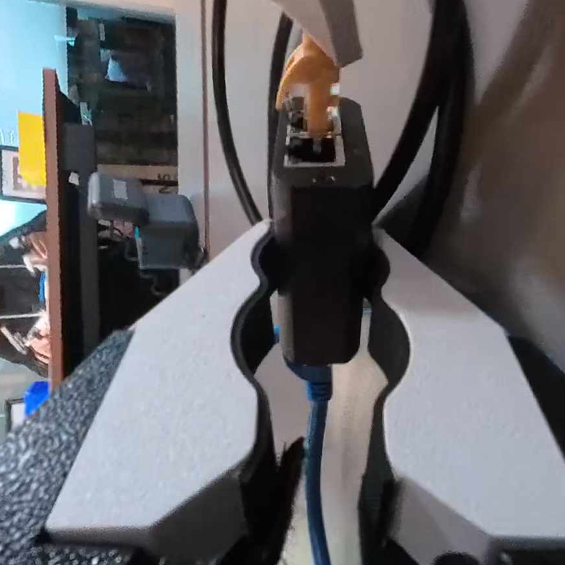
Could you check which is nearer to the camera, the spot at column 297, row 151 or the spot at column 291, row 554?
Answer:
The spot at column 297, row 151
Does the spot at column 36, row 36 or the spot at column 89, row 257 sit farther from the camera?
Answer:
The spot at column 36, row 36
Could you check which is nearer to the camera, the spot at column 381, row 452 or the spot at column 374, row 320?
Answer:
The spot at column 381, row 452
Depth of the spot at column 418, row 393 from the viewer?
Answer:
81 mm
